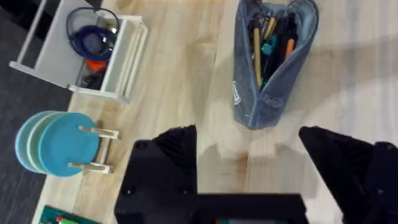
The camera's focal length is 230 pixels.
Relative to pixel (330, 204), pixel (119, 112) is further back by 13cm.
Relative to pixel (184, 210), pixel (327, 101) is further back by 28cm.
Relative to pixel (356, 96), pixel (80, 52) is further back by 8cm.
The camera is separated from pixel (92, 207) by 44cm.
